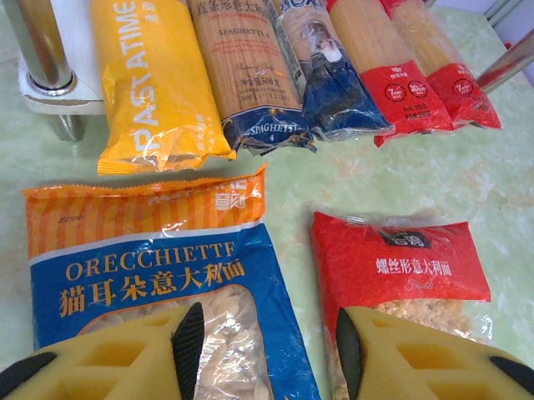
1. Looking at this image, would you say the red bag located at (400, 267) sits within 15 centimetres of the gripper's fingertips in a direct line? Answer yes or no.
No
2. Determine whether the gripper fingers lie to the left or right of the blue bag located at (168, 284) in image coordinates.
Right
